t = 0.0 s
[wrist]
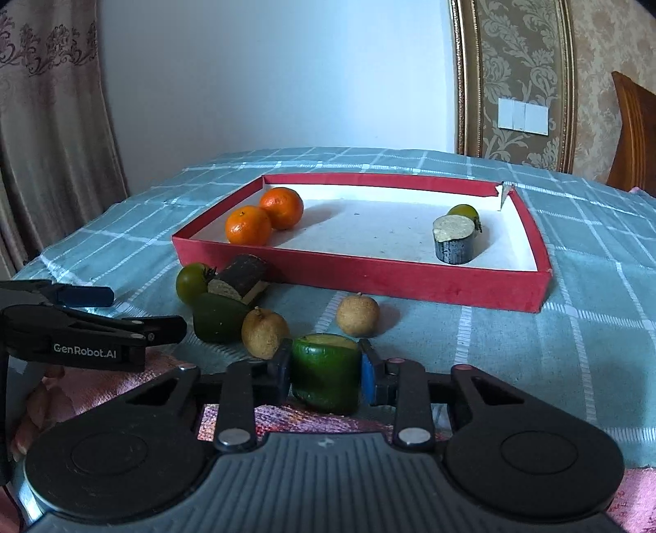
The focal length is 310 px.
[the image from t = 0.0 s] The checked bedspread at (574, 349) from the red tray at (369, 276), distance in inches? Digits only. 6.0
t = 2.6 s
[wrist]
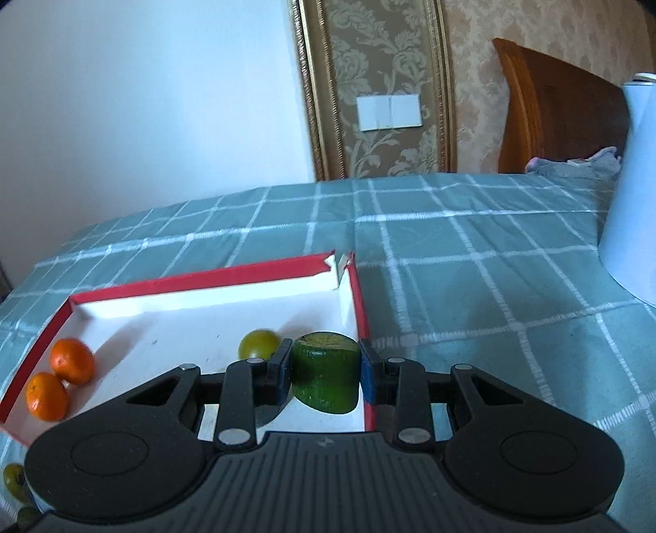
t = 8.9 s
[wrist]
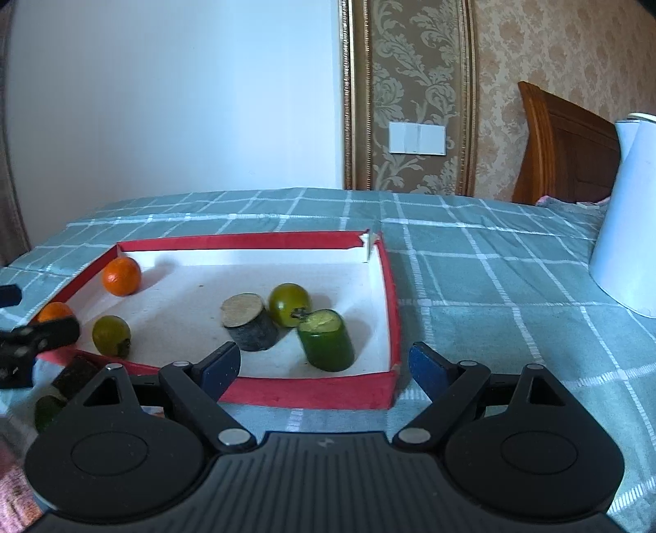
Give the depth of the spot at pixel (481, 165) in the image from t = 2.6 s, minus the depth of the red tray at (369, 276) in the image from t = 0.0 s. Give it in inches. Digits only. 26.3
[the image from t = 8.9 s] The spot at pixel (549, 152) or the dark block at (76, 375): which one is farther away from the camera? spot at pixel (549, 152)
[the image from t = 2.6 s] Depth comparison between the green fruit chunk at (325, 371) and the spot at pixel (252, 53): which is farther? spot at pixel (252, 53)
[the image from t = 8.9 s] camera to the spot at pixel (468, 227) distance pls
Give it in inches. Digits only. 16.5
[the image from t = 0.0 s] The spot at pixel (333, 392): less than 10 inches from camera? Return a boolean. True
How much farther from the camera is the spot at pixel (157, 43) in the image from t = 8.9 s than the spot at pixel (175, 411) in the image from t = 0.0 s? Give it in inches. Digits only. 21.2
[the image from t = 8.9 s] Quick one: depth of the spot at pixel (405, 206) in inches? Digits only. 19.9
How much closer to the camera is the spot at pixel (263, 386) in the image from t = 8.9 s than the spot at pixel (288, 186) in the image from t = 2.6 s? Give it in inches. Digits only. 14.5
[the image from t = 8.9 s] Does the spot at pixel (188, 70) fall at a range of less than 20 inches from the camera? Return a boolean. False
